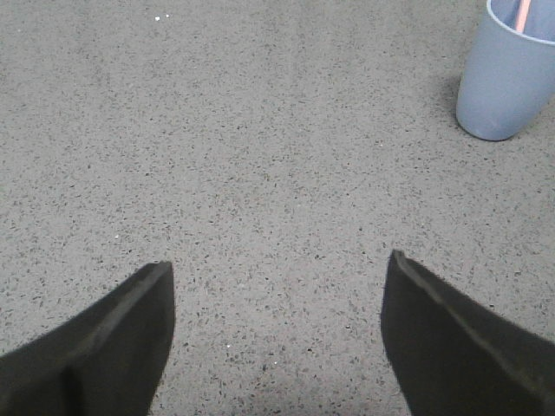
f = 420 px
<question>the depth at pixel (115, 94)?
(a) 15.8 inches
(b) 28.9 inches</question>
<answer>a</answer>
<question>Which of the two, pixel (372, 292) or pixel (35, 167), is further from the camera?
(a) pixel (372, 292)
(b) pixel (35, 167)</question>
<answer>b</answer>
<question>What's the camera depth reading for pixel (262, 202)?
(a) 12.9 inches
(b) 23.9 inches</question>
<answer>a</answer>
